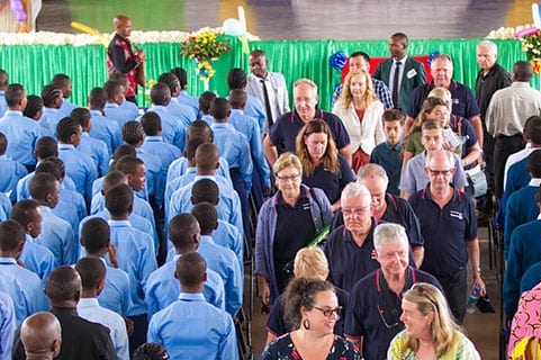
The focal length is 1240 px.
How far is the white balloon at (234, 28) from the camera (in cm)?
1642.2
